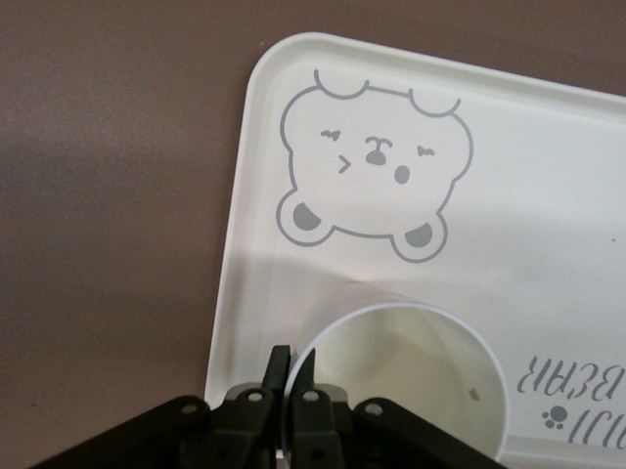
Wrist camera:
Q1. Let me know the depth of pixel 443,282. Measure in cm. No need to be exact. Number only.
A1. 21

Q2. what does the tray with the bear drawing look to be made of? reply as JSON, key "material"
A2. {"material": "plastic"}

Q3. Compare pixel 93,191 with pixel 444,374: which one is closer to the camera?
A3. pixel 444,374

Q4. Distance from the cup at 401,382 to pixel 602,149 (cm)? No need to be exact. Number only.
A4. 17

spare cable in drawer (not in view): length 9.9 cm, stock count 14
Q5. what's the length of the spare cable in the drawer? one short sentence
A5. The spare cable is 9.9 cm long.

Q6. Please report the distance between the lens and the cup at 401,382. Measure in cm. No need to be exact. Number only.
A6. 19

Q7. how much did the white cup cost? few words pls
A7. Can't tell from the photo.

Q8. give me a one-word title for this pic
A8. Gripping

